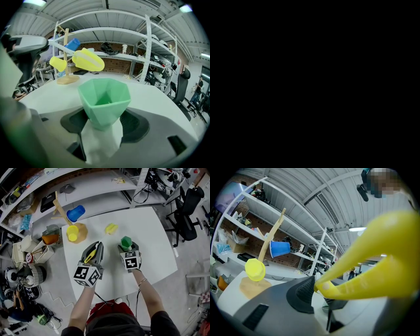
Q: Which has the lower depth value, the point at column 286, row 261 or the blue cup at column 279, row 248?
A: It looks like the blue cup at column 279, row 248 is nearer.
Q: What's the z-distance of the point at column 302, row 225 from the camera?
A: Approximately 138 cm.
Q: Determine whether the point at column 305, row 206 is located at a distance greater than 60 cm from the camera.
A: yes
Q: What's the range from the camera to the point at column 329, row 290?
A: I'd estimate 6 cm.
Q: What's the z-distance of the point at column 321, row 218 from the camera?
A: Approximately 170 cm.
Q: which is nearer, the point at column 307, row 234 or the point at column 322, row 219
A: The point at column 307, row 234 is closer.
